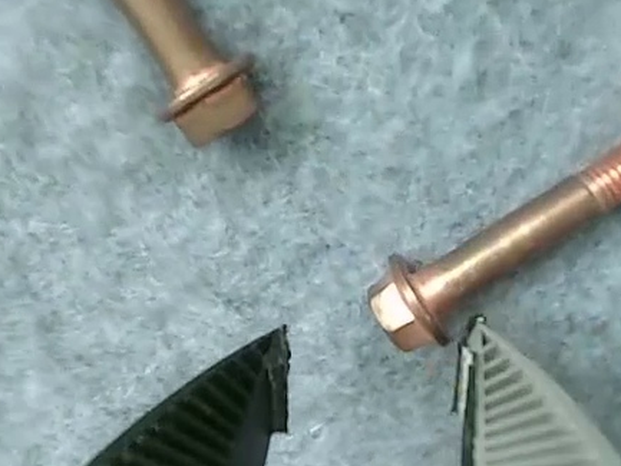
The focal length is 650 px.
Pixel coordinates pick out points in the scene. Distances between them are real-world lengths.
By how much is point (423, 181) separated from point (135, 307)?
0.219 feet

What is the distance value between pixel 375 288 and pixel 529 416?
0.040 m

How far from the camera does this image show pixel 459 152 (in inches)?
4.85

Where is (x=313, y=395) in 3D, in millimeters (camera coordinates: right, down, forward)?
(1, 37, 147)

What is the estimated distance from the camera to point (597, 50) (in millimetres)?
115

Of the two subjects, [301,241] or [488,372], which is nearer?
[488,372]

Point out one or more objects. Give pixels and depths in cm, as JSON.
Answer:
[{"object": "copper bolt", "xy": [541, 222], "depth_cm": 12.1}]

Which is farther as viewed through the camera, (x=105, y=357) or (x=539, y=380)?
(x=105, y=357)

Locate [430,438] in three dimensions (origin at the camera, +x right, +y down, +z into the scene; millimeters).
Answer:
(28, 48, 150)

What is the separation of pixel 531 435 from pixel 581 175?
51 mm

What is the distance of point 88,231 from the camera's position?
0.134 m

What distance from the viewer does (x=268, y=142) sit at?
4.89 inches

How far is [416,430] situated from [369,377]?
19 mm

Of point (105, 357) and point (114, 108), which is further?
point (105, 357)

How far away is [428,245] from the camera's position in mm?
131

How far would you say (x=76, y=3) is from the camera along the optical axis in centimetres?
11.7

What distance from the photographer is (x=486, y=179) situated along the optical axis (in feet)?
0.410

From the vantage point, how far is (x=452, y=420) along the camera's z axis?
0.148 meters
